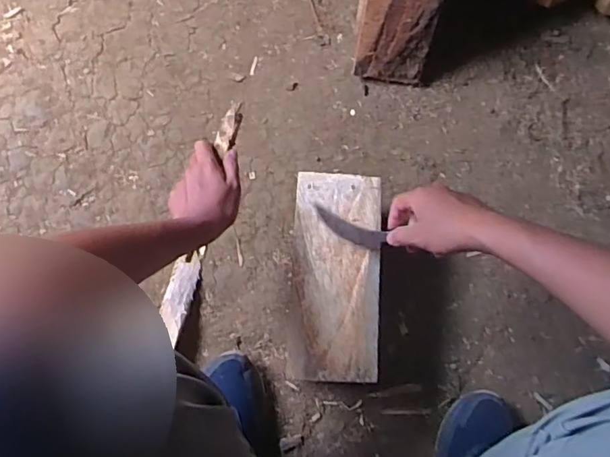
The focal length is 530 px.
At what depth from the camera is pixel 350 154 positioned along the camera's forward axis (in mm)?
862

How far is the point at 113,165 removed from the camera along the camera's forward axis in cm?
85.6

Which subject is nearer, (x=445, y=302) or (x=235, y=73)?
(x=445, y=302)

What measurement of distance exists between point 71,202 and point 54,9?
372 millimetres

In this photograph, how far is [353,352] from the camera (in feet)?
2.16

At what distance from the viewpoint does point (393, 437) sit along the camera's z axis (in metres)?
0.74

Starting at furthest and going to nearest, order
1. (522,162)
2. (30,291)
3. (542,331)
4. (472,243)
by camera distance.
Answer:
(522,162) > (542,331) > (472,243) > (30,291)

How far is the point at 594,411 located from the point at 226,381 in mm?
466

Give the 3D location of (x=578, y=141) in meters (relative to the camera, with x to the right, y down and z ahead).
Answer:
(0.444, -0.142, 0.859)

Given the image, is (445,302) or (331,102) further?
(331,102)

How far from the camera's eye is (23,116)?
0.87m

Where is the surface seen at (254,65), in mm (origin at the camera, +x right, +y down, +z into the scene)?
(-87, -284, 913)

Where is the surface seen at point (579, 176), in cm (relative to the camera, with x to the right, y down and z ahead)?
(43.3, -8.2, 83.6)

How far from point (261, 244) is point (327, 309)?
0.19m

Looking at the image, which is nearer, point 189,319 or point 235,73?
point 189,319

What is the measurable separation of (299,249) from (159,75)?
0.43 metres

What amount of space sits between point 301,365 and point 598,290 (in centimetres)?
36.9

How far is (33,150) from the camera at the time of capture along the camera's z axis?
2.813 feet

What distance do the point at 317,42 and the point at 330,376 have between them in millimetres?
576

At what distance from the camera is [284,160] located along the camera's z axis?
855mm

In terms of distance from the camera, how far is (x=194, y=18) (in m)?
0.93

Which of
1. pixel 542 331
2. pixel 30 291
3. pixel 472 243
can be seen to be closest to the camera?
pixel 30 291

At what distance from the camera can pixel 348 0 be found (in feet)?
3.10
